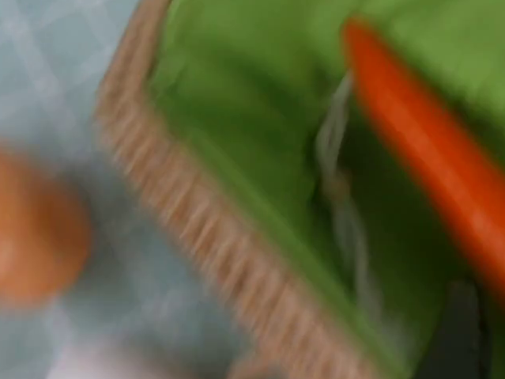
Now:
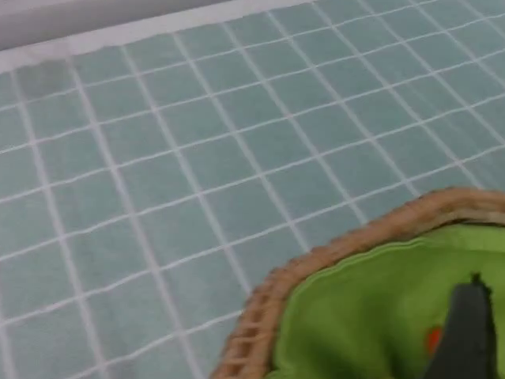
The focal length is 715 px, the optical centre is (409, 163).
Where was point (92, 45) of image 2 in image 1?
out of view
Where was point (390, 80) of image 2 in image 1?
out of view
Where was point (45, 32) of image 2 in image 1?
out of view
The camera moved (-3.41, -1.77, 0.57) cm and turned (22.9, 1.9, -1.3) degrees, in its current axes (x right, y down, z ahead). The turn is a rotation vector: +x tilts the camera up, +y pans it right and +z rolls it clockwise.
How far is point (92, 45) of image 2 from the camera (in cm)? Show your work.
Match in image 1: out of view, so can't triangulate
Depth ≈ 53.3 cm
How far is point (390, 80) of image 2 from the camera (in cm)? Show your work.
Match in image 1: out of view, so can't triangulate
Depth ≈ 52.0 cm
